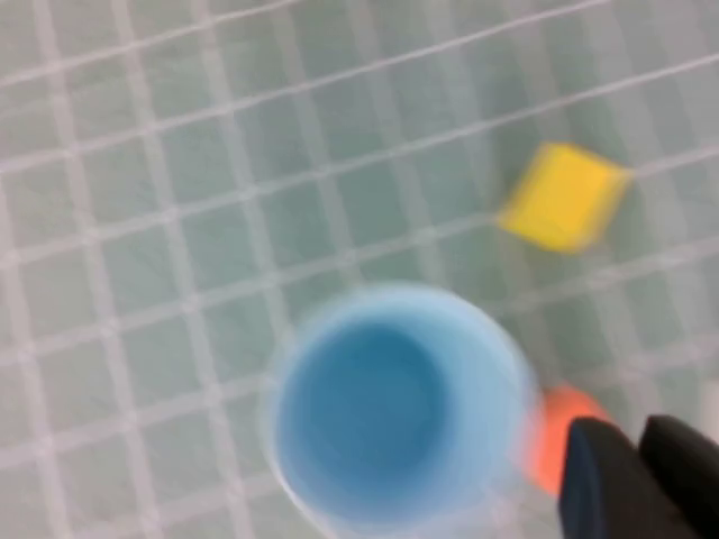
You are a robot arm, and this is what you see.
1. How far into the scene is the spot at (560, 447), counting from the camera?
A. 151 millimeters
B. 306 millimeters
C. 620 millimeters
B. 306 millimeters
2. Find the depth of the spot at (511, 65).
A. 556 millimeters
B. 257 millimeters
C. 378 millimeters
C. 378 millimeters
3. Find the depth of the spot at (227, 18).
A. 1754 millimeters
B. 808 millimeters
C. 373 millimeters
C. 373 millimeters
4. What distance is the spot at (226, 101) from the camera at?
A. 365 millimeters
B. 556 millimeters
A. 365 millimeters
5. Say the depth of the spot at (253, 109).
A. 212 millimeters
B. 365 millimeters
B. 365 millimeters
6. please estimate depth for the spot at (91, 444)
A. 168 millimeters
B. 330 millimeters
B. 330 millimeters
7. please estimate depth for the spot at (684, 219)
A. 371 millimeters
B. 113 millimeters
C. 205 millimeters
A. 371 millimeters
